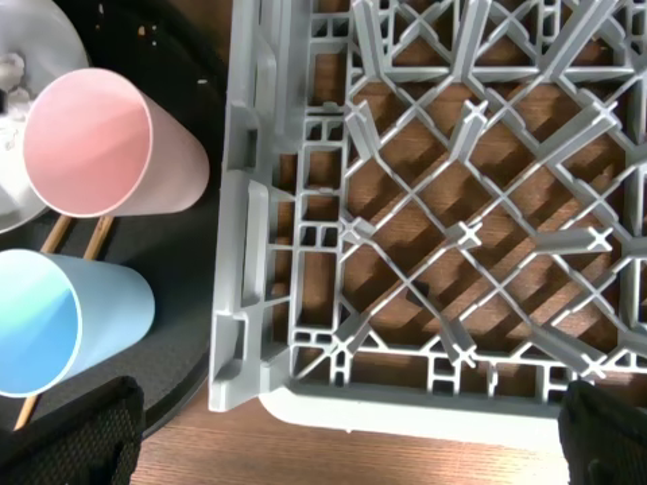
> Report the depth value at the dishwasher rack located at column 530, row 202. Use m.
0.266 metres
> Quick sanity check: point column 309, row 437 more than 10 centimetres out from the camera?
yes
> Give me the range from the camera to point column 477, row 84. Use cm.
26.0 centimetres
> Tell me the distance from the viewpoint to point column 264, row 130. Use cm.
23.0 centimetres
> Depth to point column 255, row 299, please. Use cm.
23.0 centimetres
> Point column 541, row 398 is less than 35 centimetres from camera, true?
yes
